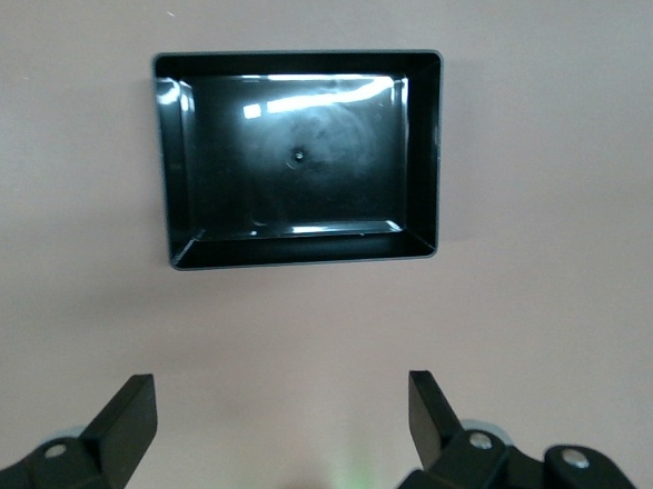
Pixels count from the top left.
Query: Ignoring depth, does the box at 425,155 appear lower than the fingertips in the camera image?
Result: No.
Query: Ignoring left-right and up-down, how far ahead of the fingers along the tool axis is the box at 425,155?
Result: Close to 396 mm.
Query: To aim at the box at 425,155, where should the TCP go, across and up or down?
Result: Go 160 mm to the right and 102 mm up.
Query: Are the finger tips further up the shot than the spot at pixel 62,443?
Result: Yes.
